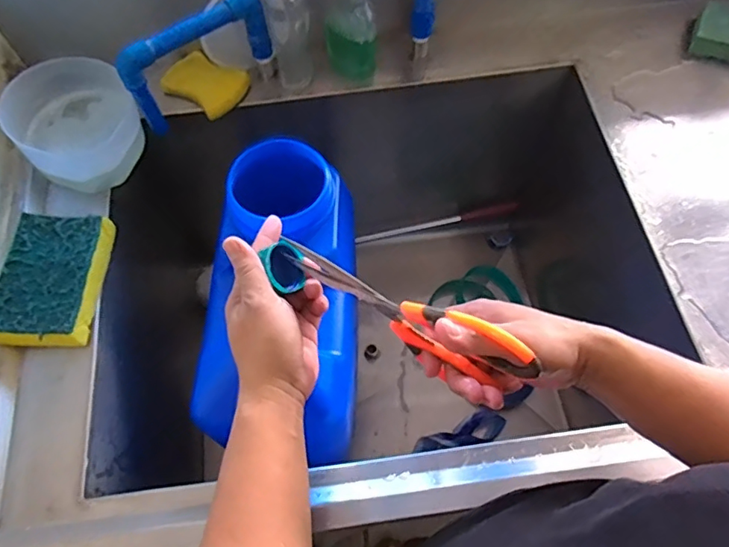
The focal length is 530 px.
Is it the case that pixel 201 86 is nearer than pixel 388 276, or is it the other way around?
pixel 201 86

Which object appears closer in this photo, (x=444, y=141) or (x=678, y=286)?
(x=678, y=286)

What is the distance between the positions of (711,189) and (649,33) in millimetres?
262

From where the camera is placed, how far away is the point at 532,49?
0.733 m

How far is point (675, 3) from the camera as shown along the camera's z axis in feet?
2.485

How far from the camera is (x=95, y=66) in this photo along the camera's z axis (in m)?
0.643

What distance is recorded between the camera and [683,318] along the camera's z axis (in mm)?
543

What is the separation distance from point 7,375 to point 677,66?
2.850 ft

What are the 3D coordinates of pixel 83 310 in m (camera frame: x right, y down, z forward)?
(-0.286, 0.038, 0.526)

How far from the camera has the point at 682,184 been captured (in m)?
0.619

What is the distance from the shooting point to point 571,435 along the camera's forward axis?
1.600ft

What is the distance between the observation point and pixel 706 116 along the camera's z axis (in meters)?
0.663

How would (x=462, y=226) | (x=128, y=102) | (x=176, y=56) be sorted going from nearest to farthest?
(x=128, y=102)
(x=176, y=56)
(x=462, y=226)

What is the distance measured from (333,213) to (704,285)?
1.311ft

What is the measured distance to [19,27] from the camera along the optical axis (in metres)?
0.645

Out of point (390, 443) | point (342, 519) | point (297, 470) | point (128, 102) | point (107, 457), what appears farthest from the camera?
point (390, 443)

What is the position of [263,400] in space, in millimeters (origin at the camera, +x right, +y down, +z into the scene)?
(-70, 88, 359)

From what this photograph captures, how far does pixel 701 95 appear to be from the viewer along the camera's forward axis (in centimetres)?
68.3

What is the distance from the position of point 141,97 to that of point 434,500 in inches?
21.04

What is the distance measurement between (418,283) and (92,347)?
0.670 meters

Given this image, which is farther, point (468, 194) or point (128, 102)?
point (468, 194)

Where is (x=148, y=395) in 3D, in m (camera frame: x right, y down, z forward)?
(-0.283, 0.161, 0.678)

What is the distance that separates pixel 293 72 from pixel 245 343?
43.7cm
